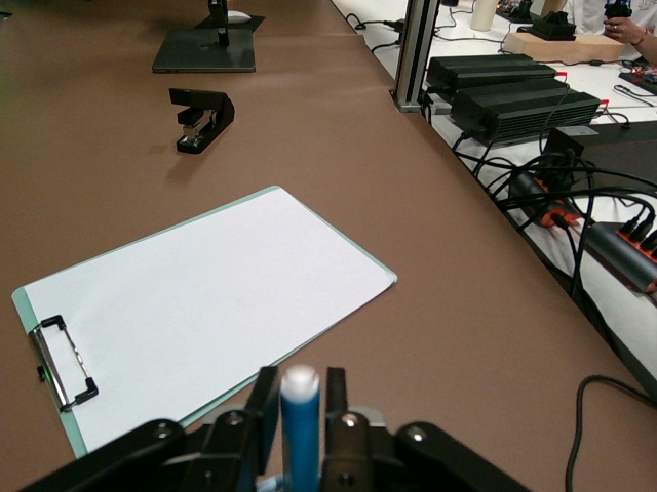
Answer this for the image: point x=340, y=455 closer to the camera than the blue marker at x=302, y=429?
Yes.
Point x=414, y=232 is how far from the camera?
47.7 centimetres.
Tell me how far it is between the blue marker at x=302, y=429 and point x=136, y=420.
20.7 centimetres.
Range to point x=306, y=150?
61.0 centimetres.
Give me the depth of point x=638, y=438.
30.2 centimetres.
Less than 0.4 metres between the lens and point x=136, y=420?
Yes.
